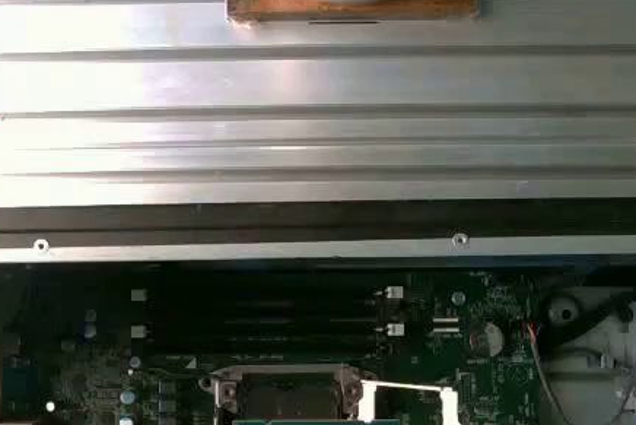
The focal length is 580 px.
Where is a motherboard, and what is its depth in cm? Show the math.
Pixel: (134, 365)
Endpoints: (2, 409), (537, 420)
Size in pixels = sqrt((537 - 2)^2 + (420 - 409)^2) = 535 px
Actual size ≈ 30.5 cm
Depth = focal length * actual size / size in pixels = 580 * 30.5 / 535 = 33.1 cm
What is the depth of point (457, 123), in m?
0.365
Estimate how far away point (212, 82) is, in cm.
37.1
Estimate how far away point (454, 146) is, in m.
0.364
